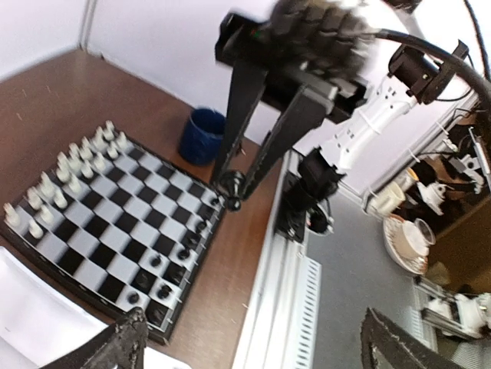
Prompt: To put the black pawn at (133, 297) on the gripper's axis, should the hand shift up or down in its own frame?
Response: Down

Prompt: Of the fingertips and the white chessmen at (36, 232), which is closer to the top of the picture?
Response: The white chessmen at (36, 232)

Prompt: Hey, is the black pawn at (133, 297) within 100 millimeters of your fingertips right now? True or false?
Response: False

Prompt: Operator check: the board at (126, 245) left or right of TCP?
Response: Left

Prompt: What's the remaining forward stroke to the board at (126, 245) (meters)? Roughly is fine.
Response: 0.20 meters

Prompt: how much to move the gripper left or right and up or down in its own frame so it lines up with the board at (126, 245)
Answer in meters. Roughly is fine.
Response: Left: 0.17 meters, down: 0.11 meters

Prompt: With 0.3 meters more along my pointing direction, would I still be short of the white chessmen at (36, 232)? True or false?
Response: False

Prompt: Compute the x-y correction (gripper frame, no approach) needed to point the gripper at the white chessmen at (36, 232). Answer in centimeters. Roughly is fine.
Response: Left: 28 centimeters, down: 6 centimeters

